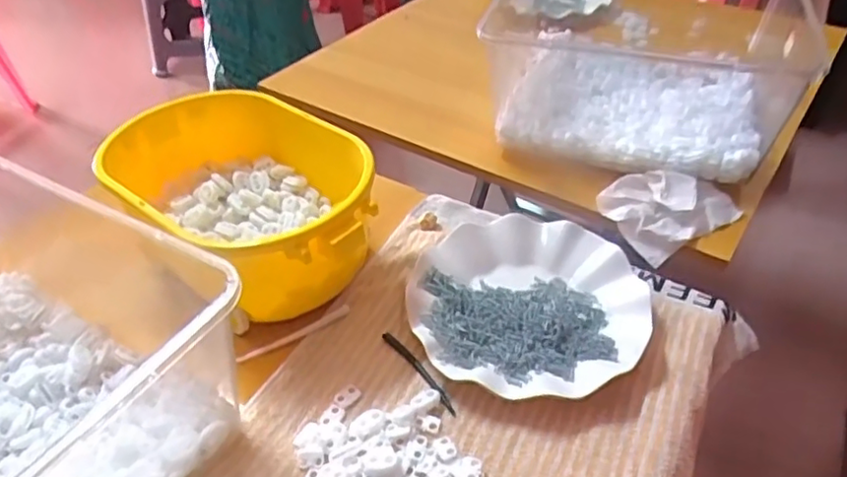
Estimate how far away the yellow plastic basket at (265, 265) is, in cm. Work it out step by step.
Edge pixels: (140, 112), (339, 293)
Actual span parallel to the image plane: about 22.8 cm
Span in pixels = sqrt((339 - 140)^2 + (293 - 112)^2) = 269 px
Focal length: about 630 px
Depth = focal length * actual span / span in pixels = 630 * 22.8 / 269 = 53.4 cm
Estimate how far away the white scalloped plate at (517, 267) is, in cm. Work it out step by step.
Edge pixels: (405, 306), (651, 306)
Actual span parallel to the image plane: about 19.9 cm
Span in pixels = 651 - 405 = 246 px
Depth = focal length * actual span / span in pixels = 630 * 19.9 / 246 = 51.0 cm
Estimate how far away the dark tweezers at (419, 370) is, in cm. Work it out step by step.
Edge pixels: (383, 333), (456, 414)
Actual span parallel to the image plane: about 8.0 cm
Span in pixels = sqrt((456 - 383)^2 + (414 - 333)^2) = 109 px
Depth = focal length * actual span / span in pixels = 630 * 8.0 / 109 = 46.2 cm
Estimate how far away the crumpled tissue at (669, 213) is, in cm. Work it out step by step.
Edge pixels: (596, 197), (742, 213)
Actual span parallel to the image plane: about 14.2 cm
Span in pixels = sqrt((742 - 596)^2 + (213 - 197)^2) = 147 px
Depth = focal length * actual span / span in pixels = 630 * 14.2 / 147 = 60.9 cm
